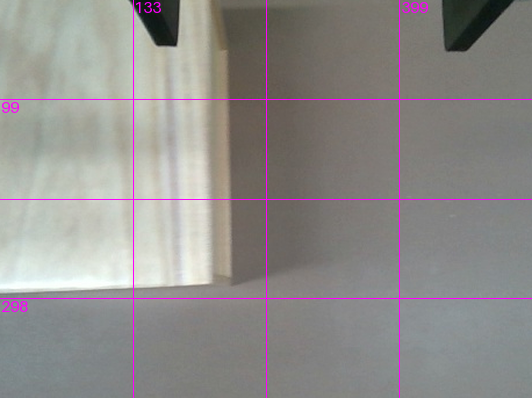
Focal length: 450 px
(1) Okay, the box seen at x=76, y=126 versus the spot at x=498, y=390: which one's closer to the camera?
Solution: Checking the box seen at x=76, y=126 against the spot at x=498, y=390, the one with less depth is the box seen at x=76, y=126.
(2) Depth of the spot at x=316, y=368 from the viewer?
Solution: The spot at x=316, y=368 has a depth from the camera of 57.9 cm.
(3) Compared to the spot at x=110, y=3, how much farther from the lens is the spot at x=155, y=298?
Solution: With the spot at x=110, y=3 set to zero depth, the spot at x=155, y=298 sits at 15.4 cm.
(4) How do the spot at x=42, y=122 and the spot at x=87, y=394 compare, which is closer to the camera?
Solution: Comparing the spot at x=42, y=122 and the spot at x=87, y=394, the smaller distance from the camera belongs to the spot at x=42, y=122.
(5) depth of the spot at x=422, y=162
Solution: The distance between the lens and the spot at x=422, y=162 is 62.9 cm.
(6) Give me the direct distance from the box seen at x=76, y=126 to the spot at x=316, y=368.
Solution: The distance from the box seen at x=76, y=126 to the spot at x=316, y=368 is 40.6 cm.
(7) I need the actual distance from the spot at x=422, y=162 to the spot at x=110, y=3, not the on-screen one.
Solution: Taking depth into account, the spot at x=422, y=162 and the spot at x=110, y=3 are 44.1 cm apart.
